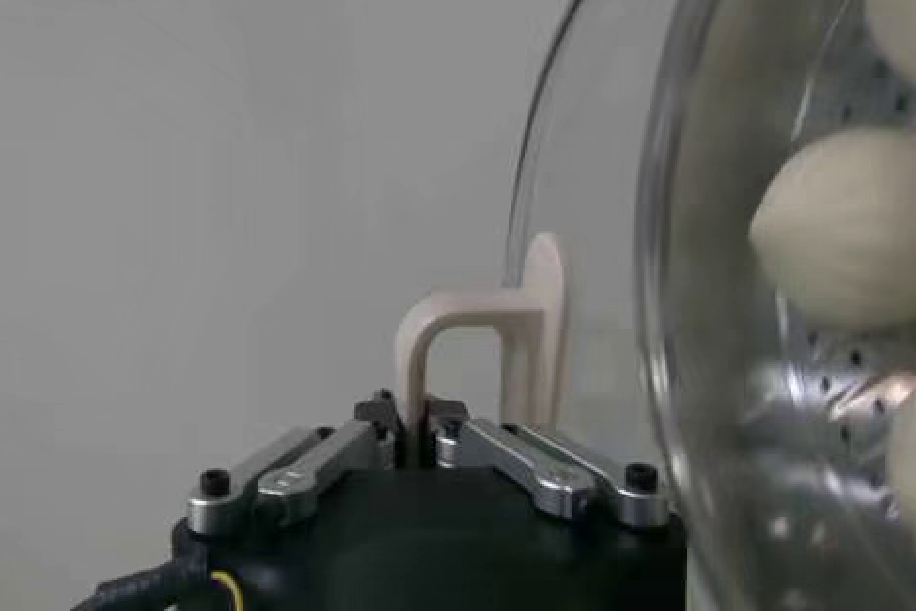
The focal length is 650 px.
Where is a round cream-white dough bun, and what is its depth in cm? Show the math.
Location: (858, 232)
Opposite edges: (834, 135), (881, 325)
Apparent size = √((881 − 834)² + (325 − 135)²) = 196 px
Physical size ≈ 7.6 cm
Depth = focal length × physical size ÷ apparent size = 650 × 7.6 ÷ 196 = 25.2 cm
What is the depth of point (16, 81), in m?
0.50
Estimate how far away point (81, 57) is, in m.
0.49
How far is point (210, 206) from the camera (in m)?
0.50
